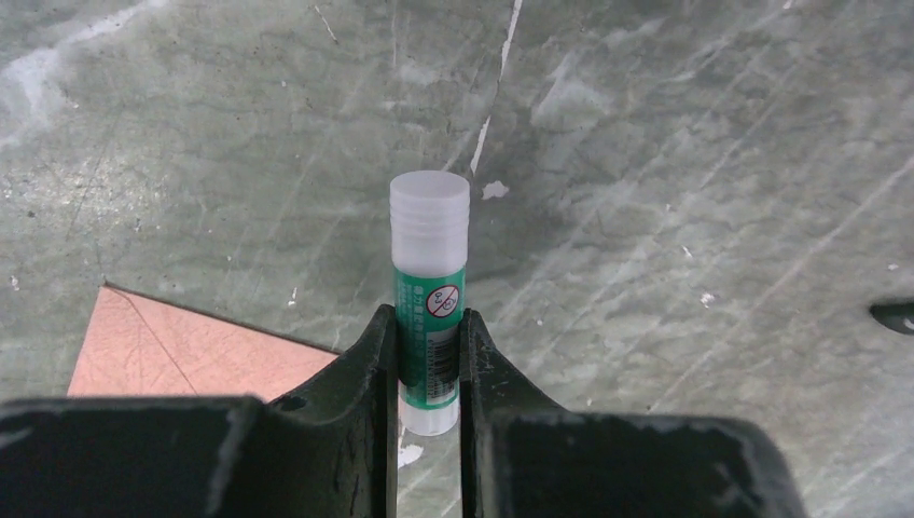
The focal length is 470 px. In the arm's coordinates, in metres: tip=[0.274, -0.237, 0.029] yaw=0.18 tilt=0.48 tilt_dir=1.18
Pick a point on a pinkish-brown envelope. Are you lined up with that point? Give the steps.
Pinkish-brown envelope: at (160, 350)
Spot straight below the gripper: (425, 289)
Gap right in the picture ≈ -0.088 m
Gap up in the picture ≈ -0.011 m
Picture right, in the arm's axes = (cos(yaw), sin(yaw)) = (cos(0.18), sin(0.18)) = (0.984, 0.179)
Picture up, in the arm's axes = (-sin(yaw), cos(yaw)) = (-0.179, 0.984)
Move = gap right × picture right + gap up × picture up = -0.088 × (0.984, 0.179) + (-0.011) × (-0.179, 0.984) = (-0.085, -0.027) m
Target = tip + move = (0.274, -0.237) + (-0.085, -0.027) = (0.189, -0.264) m
Length of the move = √((-0.085)² + (-0.027)²) = 0.089 m
Lined up (within 0.02 m)? 0.089 ≥ 0.02, so no
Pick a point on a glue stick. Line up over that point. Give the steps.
Glue stick: at (429, 193)
Spot straight below the gripper: (425, 289)
Gap right in the picture ≈ -0.006 m
Gap up in the picture ≈ 0.049 m
Picture right, in the arm's axes = (cos(yaw), sin(yaw)) = (cos(0.18), sin(0.18)) = (0.984, 0.179)
Picture up, in the arm's axes = (-sin(yaw), cos(yaw)) = (-0.179, 0.984)
Move = gap right × picture right + gap up × picture up = -0.006 × (0.984, 0.179) + 0.049 × (-0.179, 0.984) = (-0.015, 0.047) m
Target = tip + move = (0.274, -0.237) + (-0.015, 0.047) = (0.259, -0.190) m
Length of the move = √((-0.015)² + 0.047²) = 0.049 m
Already lined up (within 0.02 m)? 0.049 ≥ 0.02, so no
